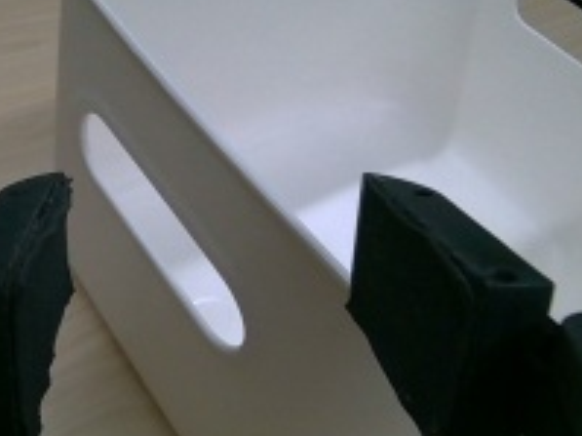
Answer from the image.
What distance separates the point at [80, 124] from the point at [179, 329]? I need it in metres. Just the number.
0.072
Length of the straight line joining the point at [279, 302] and the point at [10, 384]? I need it in metres. Just the number.
0.080
Check: the point at [279, 302] nearer than 0.069 m to camera? True or false?
False.
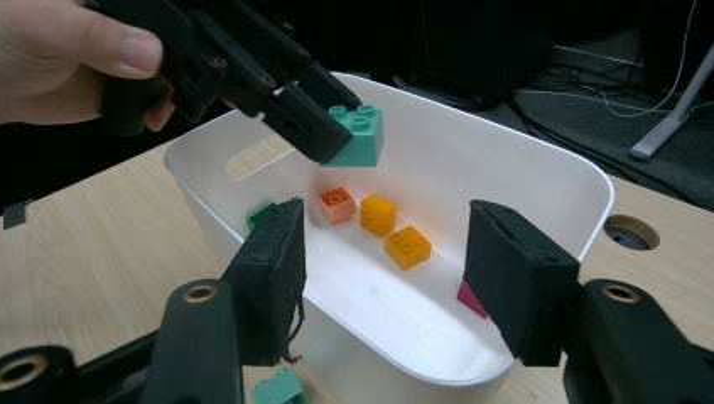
What distance separates the point at [625, 80] from the point at [400, 349]? I need it in metres. Just the number.
2.274
Length of the straight line joining the point at [255, 48] and the point at [314, 232]? I need it in metres. Just the number.
0.220
Check: the point at [314, 232] nearer than 0.23 m to camera? True or false?
False.
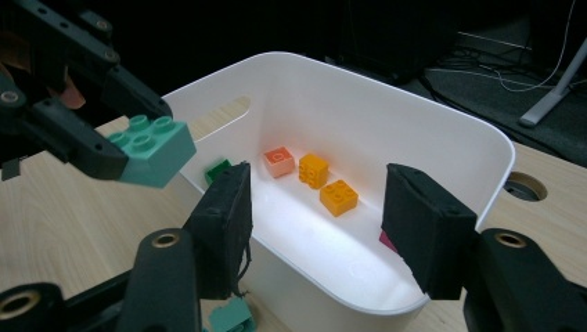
What distance separates the point at [328, 54] from the point at [169, 209]? I need it in metres. Just the number.
1.691
Length of the straight line joining the point at [179, 69] and the point at [335, 257]? I need it in metres. Just the number.
0.964
Check: the point at [328, 54] nearer than 1 m to camera? True or false?
False.
